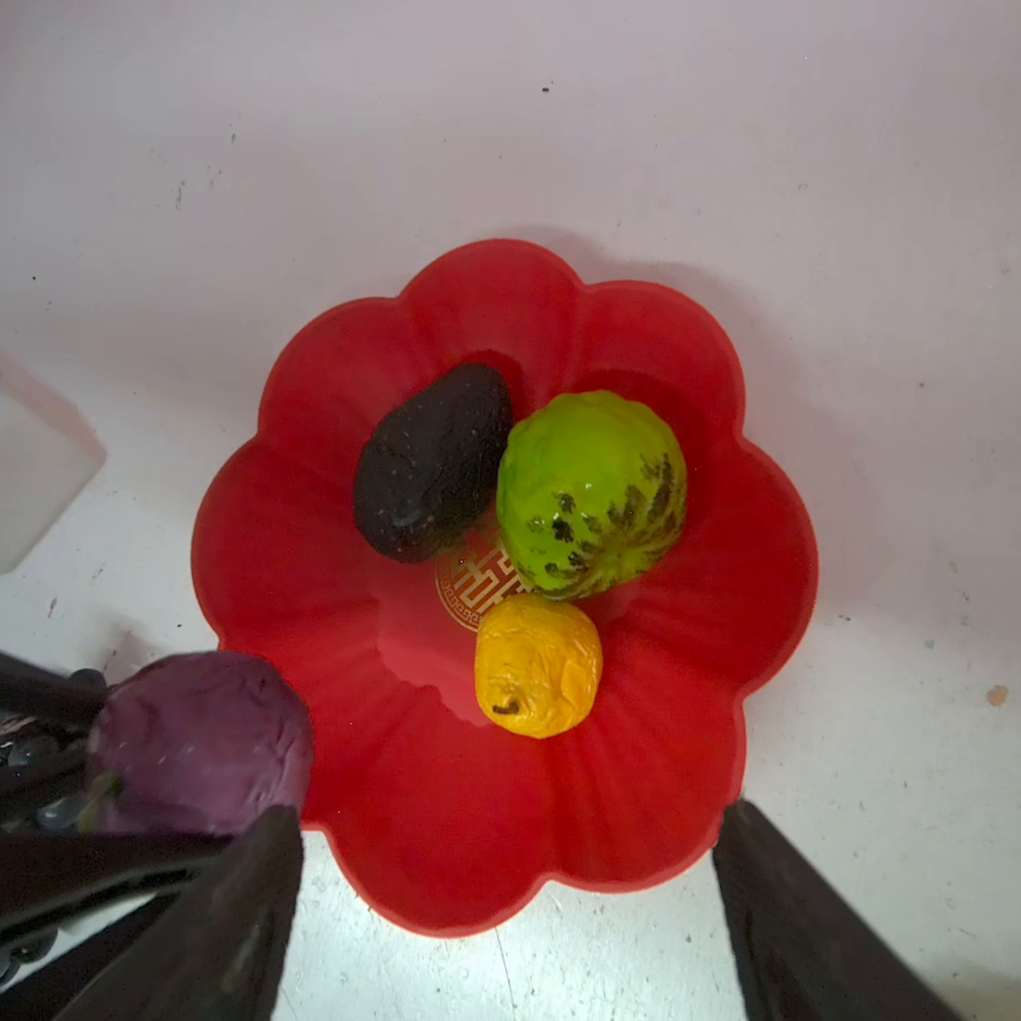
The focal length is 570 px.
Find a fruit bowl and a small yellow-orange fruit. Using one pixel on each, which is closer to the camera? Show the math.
Fruit bowl: at (432, 795), depth ≈ 23.6 cm
Small yellow-orange fruit: at (538, 663), depth ≈ 20.8 cm
Comparison: 20.8 < 23.6
Closer to the camera: small yellow-orange fruit
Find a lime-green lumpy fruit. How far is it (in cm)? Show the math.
Pixel: (592, 497)
Edge pixels: (558, 398), (622, 583)
Span in pixels = √((622 − 558)² + (583 − 398)²) = 196 px
Actual span ≈ 7.1 cm
Depth = focal length × actual span / span in pixels = 570 × 7.1 / 196 = 20.6 cm
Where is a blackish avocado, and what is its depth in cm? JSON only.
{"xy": [432, 463], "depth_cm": 23.4}
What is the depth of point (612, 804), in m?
0.213
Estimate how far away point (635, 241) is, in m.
0.295
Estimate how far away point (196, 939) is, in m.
0.066
